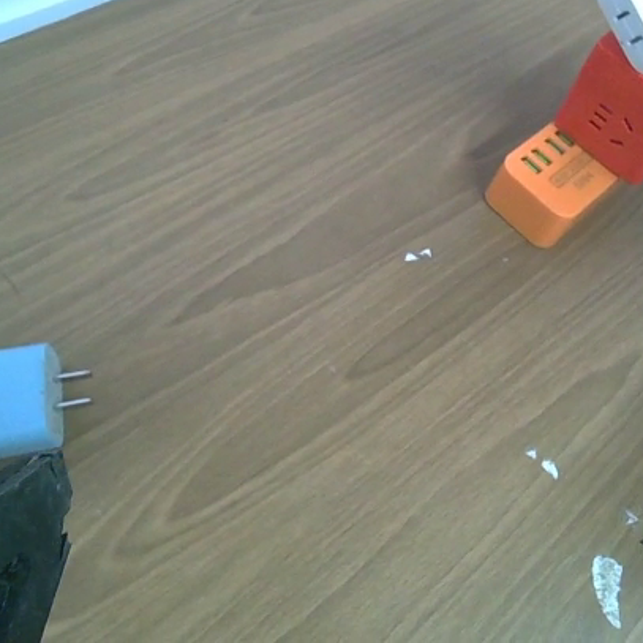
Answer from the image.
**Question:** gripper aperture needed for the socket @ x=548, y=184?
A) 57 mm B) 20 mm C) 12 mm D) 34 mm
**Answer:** A)

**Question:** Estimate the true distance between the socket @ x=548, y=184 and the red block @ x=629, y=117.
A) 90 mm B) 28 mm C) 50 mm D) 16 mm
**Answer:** C)

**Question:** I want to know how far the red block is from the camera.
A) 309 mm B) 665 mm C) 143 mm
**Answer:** A)

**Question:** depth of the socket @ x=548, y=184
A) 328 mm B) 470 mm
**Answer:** A)

